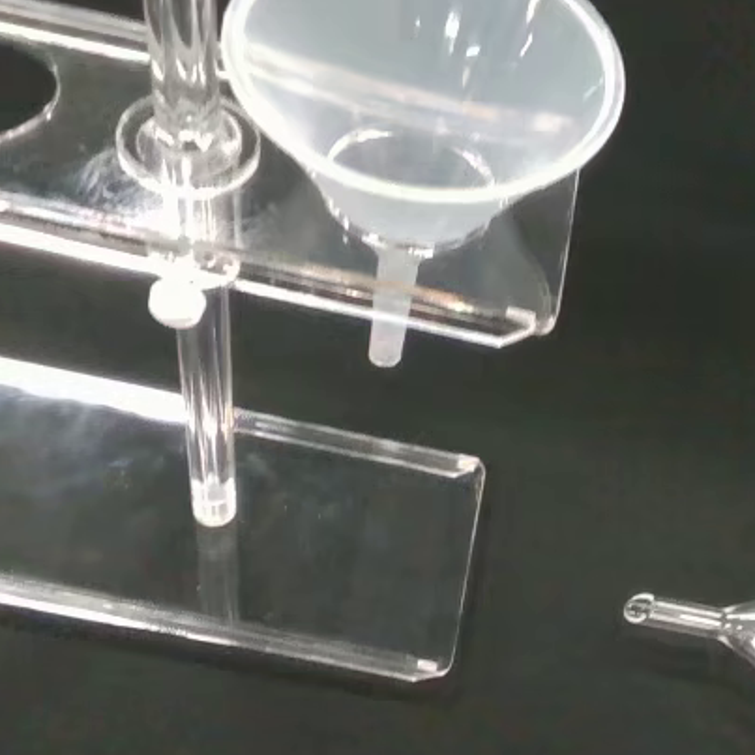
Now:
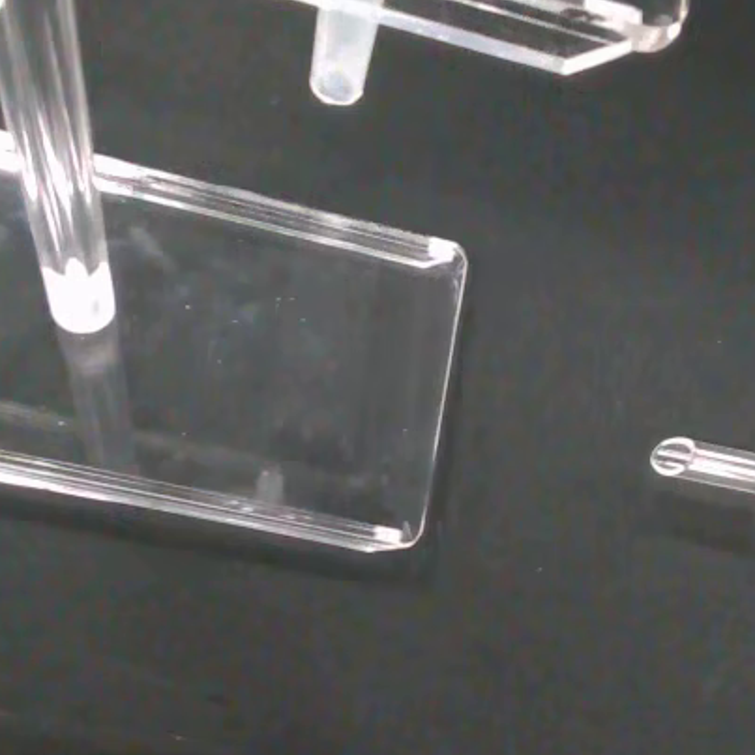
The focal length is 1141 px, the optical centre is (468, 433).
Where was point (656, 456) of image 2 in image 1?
[627, 608]
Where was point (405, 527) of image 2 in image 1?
[440, 660]
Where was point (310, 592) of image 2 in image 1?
[370, 709]
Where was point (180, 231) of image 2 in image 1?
[281, 455]
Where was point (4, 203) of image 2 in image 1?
[164, 441]
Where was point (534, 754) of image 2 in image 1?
out of view
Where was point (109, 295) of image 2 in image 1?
[233, 500]
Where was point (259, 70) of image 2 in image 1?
[336, 343]
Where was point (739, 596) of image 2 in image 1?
[697, 714]
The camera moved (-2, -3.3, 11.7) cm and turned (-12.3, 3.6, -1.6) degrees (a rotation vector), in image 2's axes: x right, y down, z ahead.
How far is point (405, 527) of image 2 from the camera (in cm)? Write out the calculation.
In image 1: (440, 660)
Lens distortion: small
With the camera's turn undone = (440, 660) rotated by (12.3, -3.6, 1.6) degrees = (366, 411)
Parallax in y = 411 - 527 = -116 px
Pixels from centre = 411 - 433 = -22 px
Depth = (focal length × move down - pixels from centre × move ahead) / parallax = (1141 × (-3.3) - (-22) × 11.7) / (-116) = (-3765.3 - (-257.4)) / (-116) = -3507.9 / (-116) = 30.2 cm
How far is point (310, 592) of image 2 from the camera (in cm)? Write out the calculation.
In image 1: (370, 709)
Lens distortion: small
With the camera's turn undone = (370, 709) rotated by (12.3, -3.6, 1.6) degrees = (297, 456)
Parallax in y = 456 - 592 = -136 px
Pixels from centre = 456 - 433 = 23 px
Depth = (focal length × move down - pixels from centre × move ahead) / parallax = (1141 × (-3.3) - 23 × 11.7) / (-136) = (-3765.3 - 269.1) / (-136) = -4034.4 / (-136) = 29.7 cm
